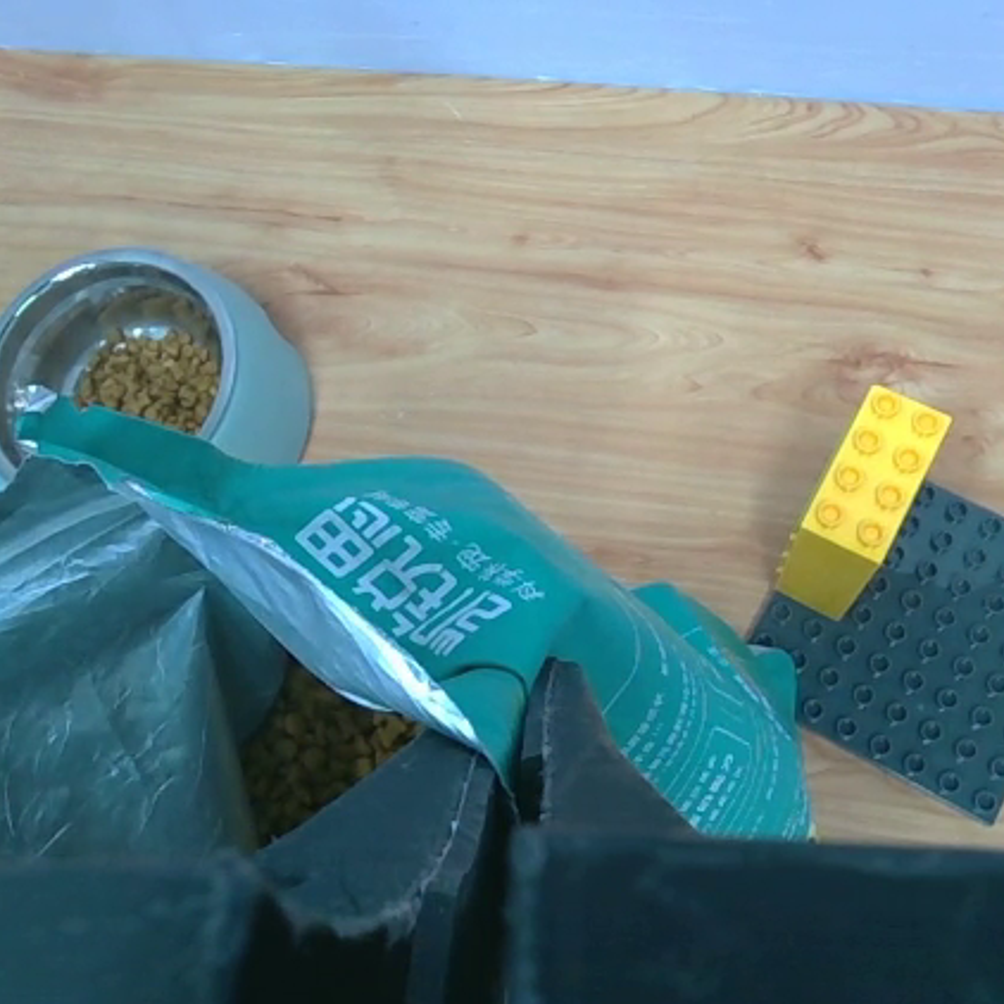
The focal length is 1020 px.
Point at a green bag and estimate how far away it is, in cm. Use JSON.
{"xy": [419, 591], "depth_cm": 13.0}
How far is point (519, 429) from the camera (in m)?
0.51
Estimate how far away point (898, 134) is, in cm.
52.7
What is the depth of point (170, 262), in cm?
49.7
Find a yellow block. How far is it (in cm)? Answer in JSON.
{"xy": [862, 503], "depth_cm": 37.4}
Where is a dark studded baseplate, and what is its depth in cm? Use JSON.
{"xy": [931, 674], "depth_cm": 45.2}
